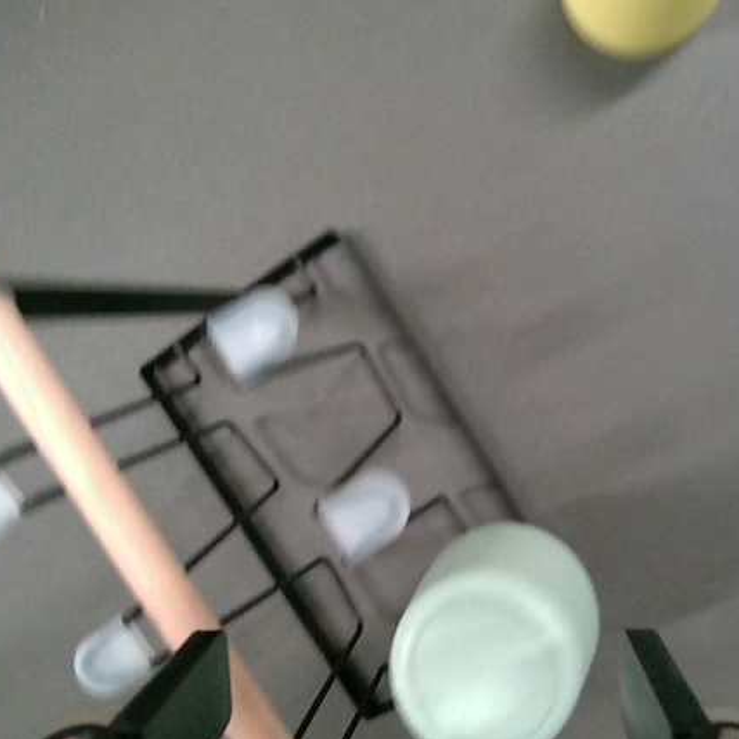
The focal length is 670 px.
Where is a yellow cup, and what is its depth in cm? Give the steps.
Position in the image: (627, 30)
Opposite edges: (573, 29), (698, 29)
Span in the image = 698 - 573 = 125 px
Actual span ~ 5.6 cm
Distance = focal length * actual span / span in the image = 670 * 5.6 / 125 = 30.0 cm
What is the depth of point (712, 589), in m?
0.344
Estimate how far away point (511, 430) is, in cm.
34.3
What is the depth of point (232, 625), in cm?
37.4
